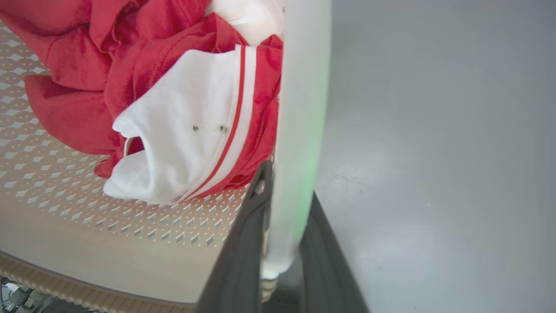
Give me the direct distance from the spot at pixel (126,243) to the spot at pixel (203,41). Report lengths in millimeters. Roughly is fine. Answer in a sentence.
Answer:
I get 170 millimetres.
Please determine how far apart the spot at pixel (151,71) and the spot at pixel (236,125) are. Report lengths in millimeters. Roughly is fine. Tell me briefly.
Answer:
Best guess: 81 millimetres.
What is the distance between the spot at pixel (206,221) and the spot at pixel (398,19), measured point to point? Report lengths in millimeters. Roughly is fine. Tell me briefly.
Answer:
About 224 millimetres, straight-line.
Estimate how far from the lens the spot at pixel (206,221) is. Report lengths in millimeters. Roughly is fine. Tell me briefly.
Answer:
182 millimetres.
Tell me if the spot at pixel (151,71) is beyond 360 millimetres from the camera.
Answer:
no
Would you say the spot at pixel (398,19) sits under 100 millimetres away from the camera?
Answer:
no
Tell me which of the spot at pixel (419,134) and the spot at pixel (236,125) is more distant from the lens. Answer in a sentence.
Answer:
That's the spot at pixel (419,134).
